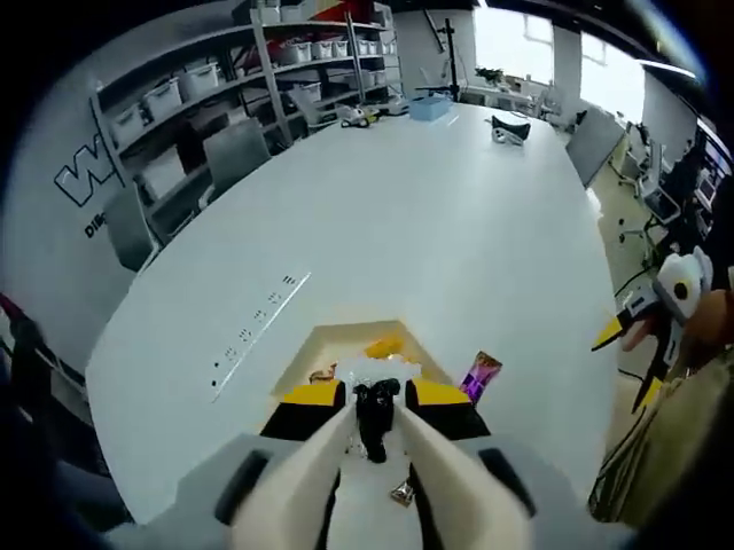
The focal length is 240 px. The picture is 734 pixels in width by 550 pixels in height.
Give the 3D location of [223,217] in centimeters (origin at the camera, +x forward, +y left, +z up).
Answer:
(62.4, 45.4, 17.6)

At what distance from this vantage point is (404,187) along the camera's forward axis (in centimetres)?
56.0

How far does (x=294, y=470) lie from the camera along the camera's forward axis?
0.142 ft

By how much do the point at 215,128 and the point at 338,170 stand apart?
1.990m

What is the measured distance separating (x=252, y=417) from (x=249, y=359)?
93 millimetres

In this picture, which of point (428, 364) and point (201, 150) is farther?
point (201, 150)

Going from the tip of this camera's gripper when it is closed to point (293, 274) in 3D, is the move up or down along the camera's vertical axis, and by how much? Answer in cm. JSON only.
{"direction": "up", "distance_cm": 5.1}

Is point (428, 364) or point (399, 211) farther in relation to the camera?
point (399, 211)

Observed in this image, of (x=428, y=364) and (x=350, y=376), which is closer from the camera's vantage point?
(x=350, y=376)

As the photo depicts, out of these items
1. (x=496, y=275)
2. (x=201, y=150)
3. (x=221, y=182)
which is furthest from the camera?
(x=201, y=150)

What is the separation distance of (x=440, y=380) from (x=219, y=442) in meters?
0.322

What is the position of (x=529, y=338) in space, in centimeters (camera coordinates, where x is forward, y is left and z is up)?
(28.0, -22.2, -9.0)

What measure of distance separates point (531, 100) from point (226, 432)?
3.519 m

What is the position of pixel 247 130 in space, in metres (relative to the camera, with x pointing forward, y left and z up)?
(1.294, 0.863, 1.003)

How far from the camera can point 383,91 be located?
10.141 ft

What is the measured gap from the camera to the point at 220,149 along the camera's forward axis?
4.137ft

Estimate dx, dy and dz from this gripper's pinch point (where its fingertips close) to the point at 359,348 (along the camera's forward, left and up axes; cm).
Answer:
(18.3, 1.4, -4.7)

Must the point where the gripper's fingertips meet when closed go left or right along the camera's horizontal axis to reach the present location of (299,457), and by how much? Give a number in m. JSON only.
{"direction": "left", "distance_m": 0.017}

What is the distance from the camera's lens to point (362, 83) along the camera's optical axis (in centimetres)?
253.5

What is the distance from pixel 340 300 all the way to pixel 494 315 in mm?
234

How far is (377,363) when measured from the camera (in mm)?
151

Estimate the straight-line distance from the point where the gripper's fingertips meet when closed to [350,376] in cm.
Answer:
2.4

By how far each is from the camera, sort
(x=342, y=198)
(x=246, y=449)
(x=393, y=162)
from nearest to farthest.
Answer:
(x=246, y=449)
(x=342, y=198)
(x=393, y=162)

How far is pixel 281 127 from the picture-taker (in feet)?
5.963

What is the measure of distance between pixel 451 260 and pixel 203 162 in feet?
6.479

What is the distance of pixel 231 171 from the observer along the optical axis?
134.9cm

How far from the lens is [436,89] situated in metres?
1.321
